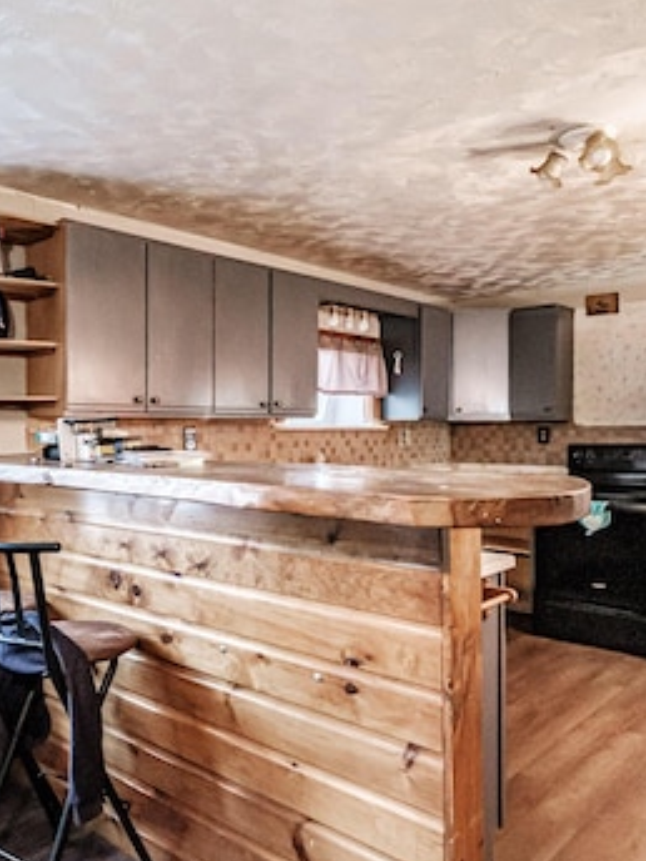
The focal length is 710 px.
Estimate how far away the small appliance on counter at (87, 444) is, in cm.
262.3
